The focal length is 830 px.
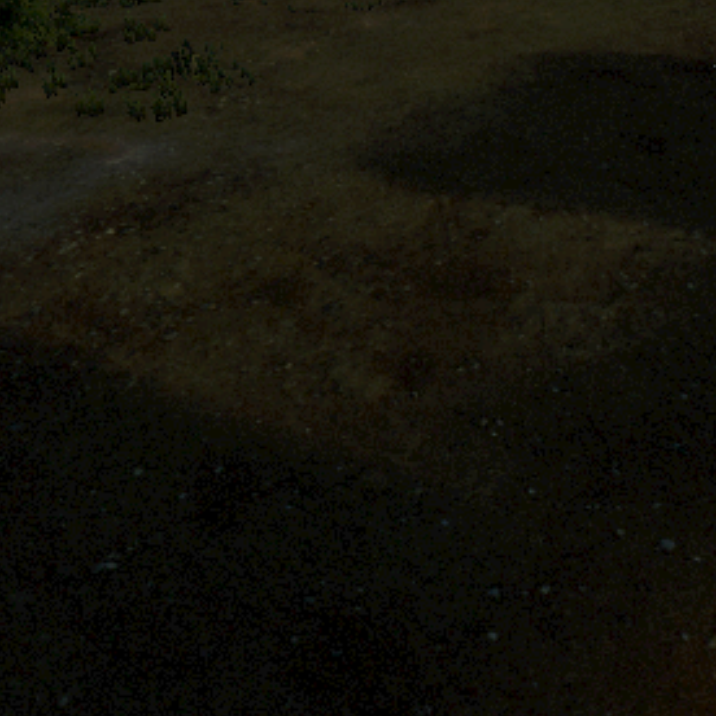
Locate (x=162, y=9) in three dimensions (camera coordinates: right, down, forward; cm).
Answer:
(-462, -827, 1872)

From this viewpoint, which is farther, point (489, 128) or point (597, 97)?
point (597, 97)

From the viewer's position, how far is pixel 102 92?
1407 cm

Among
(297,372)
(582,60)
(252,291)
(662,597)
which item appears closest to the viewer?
(662,597)

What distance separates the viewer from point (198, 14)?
1801cm

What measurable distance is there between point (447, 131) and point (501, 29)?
4.99 meters

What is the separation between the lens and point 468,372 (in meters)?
6.87

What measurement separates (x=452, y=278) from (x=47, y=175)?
638 centimetres

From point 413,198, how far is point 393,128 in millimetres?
2302

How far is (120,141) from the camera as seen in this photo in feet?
39.3

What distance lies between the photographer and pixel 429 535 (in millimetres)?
5413

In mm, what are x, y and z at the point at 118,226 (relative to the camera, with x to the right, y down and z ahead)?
(-2818, -1560, 9497)

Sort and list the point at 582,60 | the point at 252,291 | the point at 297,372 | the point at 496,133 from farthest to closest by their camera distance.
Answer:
the point at 582,60 → the point at 496,133 → the point at 252,291 → the point at 297,372

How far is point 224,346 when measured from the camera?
741 cm

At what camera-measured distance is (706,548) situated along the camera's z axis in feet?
17.1

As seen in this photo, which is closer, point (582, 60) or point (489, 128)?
point (489, 128)

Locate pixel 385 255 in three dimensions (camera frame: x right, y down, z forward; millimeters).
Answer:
(271, -1074, 8444)

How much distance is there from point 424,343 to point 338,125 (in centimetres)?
538

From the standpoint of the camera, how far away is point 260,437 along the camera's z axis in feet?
21.0

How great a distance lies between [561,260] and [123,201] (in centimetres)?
538

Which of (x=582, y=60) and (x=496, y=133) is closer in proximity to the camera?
(x=496, y=133)

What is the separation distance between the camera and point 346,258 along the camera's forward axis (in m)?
8.48

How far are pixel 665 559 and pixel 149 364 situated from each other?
14.3 ft
